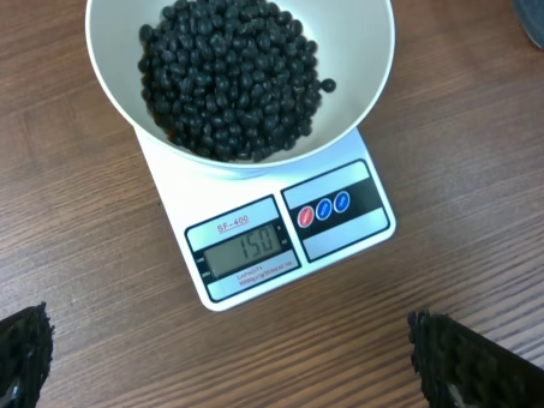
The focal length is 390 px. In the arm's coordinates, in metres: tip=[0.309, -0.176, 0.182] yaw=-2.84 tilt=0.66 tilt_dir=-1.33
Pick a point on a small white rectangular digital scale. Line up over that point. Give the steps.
Small white rectangular digital scale: pixel (265, 227)
Where the gripper would land: (228, 294)
Offset right in the image ~ 0.026 m
Offset up in the image ~ 0.045 m
Image right, in the arm's axes = (cos(yaw), sin(yaw)) = (cos(-2.84), sin(-2.84)) = (-0.955, -0.297)
Image up, in the arm's axes = (-sin(yaw), cos(yaw)) = (0.297, -0.955)
Move = offset right * image right + offset up * image up = 0.026 * (-0.955, -0.297) + 0.045 * (0.297, -0.955) = (-0.011, -0.051) m
Goal = tip + move = (0.309, -0.176) + (-0.011, -0.051) = (0.298, -0.227) m
Distance to move = sqrt((-0.011)**2 + (-0.051)**2) = 0.052 m
Lined up to begin with (within 0.02 m)? 0.052 >= 0.02, so no
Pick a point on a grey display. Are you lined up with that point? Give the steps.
Grey display: pixel (252, 246)
Where the gripper would land: (228, 294)
Offset right in the image ~ 0.016 m
Offset up in the image ~ 0.032 m
Image right, in the arm's axes = (cos(yaw), sin(yaw)) = (cos(-2.84), sin(-2.84)) = (-0.955, -0.297)
Image up, in the arm's axes = (-sin(yaw), cos(yaw)) = (0.297, -0.955)
Move = offset right * image right + offset up * image up = 0.016 * (-0.955, -0.297) + 0.032 * (0.297, -0.955) = (-0.006, -0.035) m
Goal = tip + move = (0.309, -0.176) + (-0.006, -0.035) = (0.303, -0.211) m
Distance to move = sqrt((-0.006)**2 + (-0.035)**2) = 0.036 m
Lined up (within 0.02 m)? 0.036 >= 0.02, so no
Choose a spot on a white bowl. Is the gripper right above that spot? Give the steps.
White bowl: pixel (340, 5)
Where the gripper would land: (228, 294)
Offset right in the image ~ 0.069 m
Offset up in the image ~ 0.184 m
Image right, in the arm's axes = (cos(yaw), sin(yaw)) = (cos(-2.84), sin(-2.84)) = (-0.955, -0.297)
Image up, in the arm's axes = (-sin(yaw), cos(yaw)) = (0.297, -0.955)
Move = offset right * image right + offset up * image up = 0.069 * (-0.955, -0.297) + 0.184 * (0.297, -0.955) = (-0.011, -0.196) m
Goal = tip + move = (0.309, -0.176) + (-0.011, -0.196) = (0.298, -0.372) m
Distance to move = sqrt((-0.011)**2 + (-0.196)**2) = 0.196 m
Lined up (within 0.02 m)? 0.196 >= 0.02, so no
